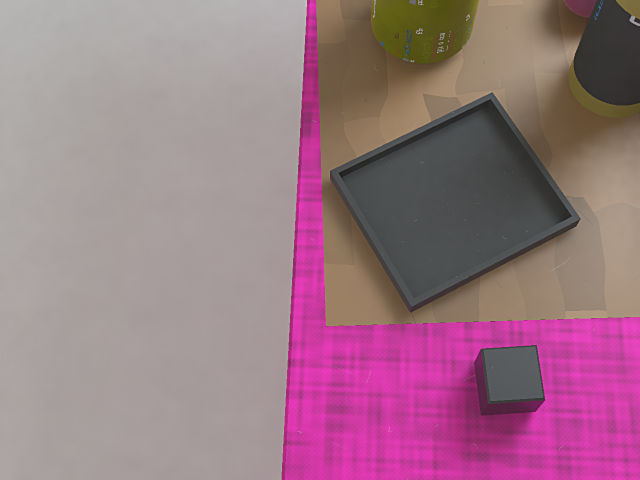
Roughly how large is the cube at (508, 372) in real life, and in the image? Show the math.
Actual size ≈ 3.7 cm
Endpoints: (507, 347), (511, 413)
Apparent size = √((511 - 507)² + (413 - 347)²) = 66 px
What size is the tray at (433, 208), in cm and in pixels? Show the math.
Actual size ≈ 11.6 cm
Endpoints: (369, 242), (536, 155)
Apparent size = √((536 - 369)² + (242 - 155)²) = 188 px
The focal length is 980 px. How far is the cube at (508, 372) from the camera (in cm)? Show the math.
Depth = focal length × actual size / apparent size = 980 × 3.7 / 66 = 54.9 cm
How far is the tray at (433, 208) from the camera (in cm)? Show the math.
Depth = focal length × actual size / apparent size = 980 × 11.6 / 188 = 60.5 cm
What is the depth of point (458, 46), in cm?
61.6
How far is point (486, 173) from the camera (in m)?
0.593
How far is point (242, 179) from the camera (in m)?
1.376
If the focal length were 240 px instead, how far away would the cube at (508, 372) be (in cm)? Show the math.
Depth = focal length × actual size / apparent size = 240 × 3.7 / 66 = 13.5 cm
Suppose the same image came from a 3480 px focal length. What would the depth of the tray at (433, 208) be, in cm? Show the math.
Depth = focal length × actual size / apparent size = 3480 × 11.6 / 188 = 214.7 cm
